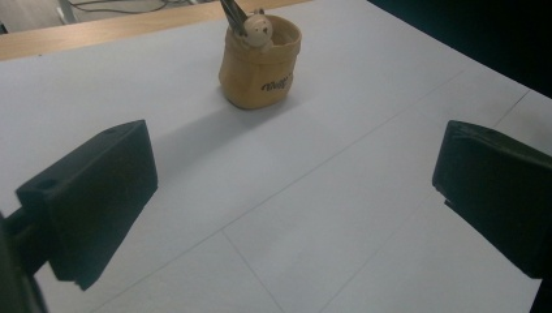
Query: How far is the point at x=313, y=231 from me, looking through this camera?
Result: That's 24 cm.
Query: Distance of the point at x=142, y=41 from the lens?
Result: That's 38 cm.
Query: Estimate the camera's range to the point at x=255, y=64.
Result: Around 28 cm.
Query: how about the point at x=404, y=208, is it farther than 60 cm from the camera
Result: No.
